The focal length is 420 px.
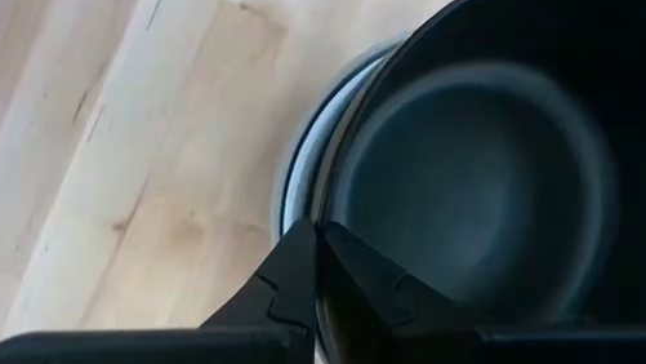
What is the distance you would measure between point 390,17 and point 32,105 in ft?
0.748

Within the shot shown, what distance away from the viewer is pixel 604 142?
17.2 centimetres

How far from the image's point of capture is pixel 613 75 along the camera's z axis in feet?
0.518

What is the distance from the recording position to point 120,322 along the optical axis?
0.818 ft

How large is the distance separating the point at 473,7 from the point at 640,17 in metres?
0.056

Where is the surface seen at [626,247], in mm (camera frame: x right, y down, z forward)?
(118, 25, 174)

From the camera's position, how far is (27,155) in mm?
231

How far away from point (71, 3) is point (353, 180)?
0.674 ft

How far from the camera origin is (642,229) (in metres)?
0.171

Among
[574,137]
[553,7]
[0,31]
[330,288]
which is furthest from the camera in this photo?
[0,31]

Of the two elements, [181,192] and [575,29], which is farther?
[181,192]

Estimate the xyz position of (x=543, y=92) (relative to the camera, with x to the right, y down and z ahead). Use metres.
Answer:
(0.084, -0.035, 0.166)

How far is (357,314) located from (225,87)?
8.14 inches

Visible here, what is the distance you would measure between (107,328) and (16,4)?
0.657 ft

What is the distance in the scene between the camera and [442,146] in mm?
164

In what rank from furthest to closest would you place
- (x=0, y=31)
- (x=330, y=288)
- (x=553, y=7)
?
(x=0, y=31), (x=553, y=7), (x=330, y=288)

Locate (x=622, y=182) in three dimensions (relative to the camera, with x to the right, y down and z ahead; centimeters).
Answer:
(11.7, 0.0, 17.4)

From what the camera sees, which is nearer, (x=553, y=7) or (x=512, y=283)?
(x=553, y=7)

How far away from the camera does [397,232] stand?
0.533ft

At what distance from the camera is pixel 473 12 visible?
133 mm

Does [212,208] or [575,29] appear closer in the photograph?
[575,29]

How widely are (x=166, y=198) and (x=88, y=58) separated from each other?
0.313 ft

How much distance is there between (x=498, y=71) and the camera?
0.161m
